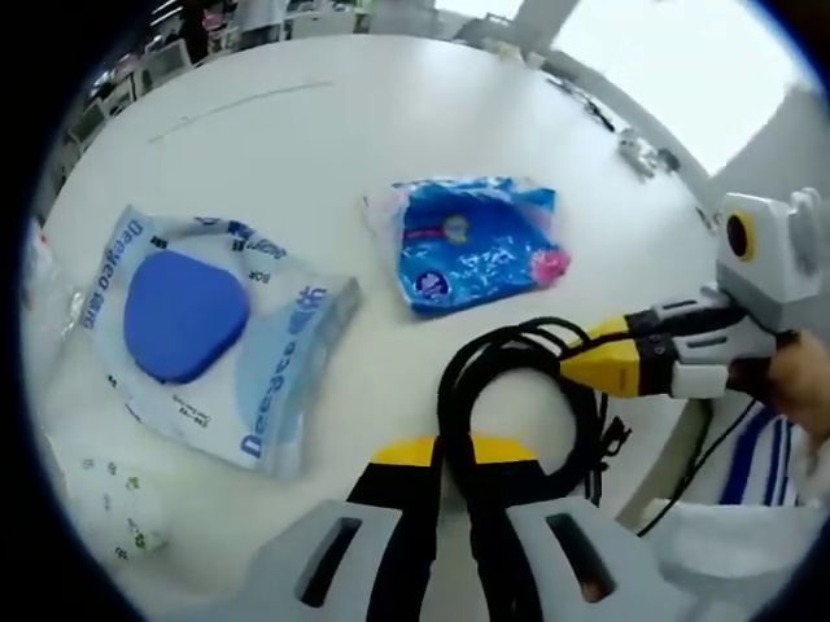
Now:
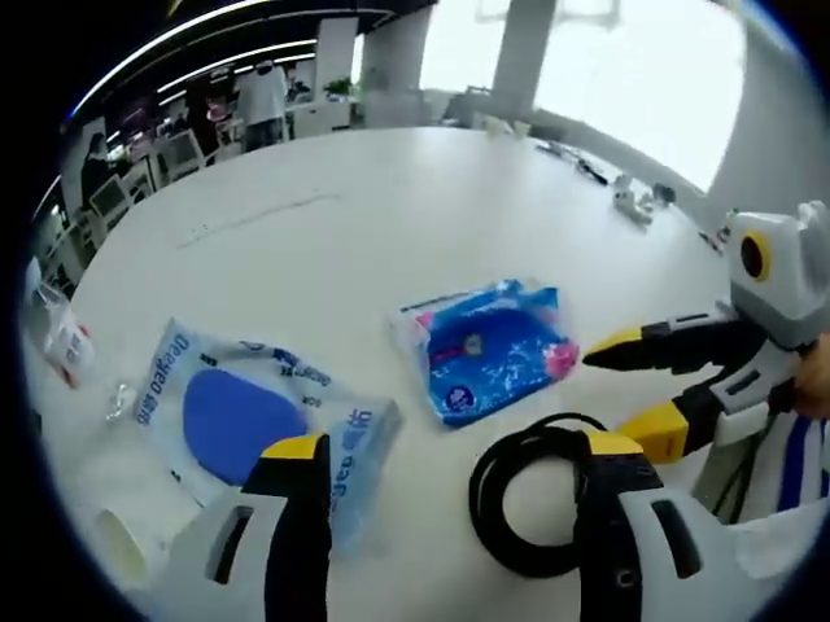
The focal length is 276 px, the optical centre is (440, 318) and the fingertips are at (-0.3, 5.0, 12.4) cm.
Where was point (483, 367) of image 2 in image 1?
[462, 256]
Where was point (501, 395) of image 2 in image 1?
[480, 290]
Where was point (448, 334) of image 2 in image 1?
[428, 210]
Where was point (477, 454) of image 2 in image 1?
[449, 352]
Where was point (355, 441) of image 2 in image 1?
[303, 323]
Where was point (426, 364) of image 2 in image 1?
[399, 240]
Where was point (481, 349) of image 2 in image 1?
[464, 236]
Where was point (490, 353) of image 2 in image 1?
[473, 243]
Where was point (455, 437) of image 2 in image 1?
[424, 328]
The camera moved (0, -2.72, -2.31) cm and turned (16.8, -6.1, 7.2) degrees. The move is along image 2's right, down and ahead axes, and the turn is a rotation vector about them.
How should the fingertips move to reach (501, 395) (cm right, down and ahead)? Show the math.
Match in image 1: (480, 290)
Lens distortion: too large to triangulate
Depth by eye ≈ 18.5 cm
Right of the camera ≈ 4.3 cm
Down from the camera ≈ 5.4 cm
Offset = (right, down, depth) - fingertips = (4.3, 5.4, 18.5) - (-0.3, 5.0, 12.4) = (4.6, 0.4, 6.1) cm
If I closed now, would that point be between the fingertips? no
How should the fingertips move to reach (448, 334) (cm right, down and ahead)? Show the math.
Match in image 1: (428, 210)
Lens distortion: too large to triangulate
Depth by eye ≈ 19.0 cm
Right of the camera = (x - centre x) · depth / focal length = (448 - 440) · 19.0 / 276 = 0.6 cm
Down from the camera = (y - centre y) · depth / focal length = (334 - 318) · 19.0 / 276 = 1.1 cm
Offset = (right, down, depth) - fingertips = (0.6, 1.1, 19.0) - (-0.3, 5.0, 12.4) = (0.9, -3.9, 6.6) cm
If I closed now, would that point be between the fingertips? no
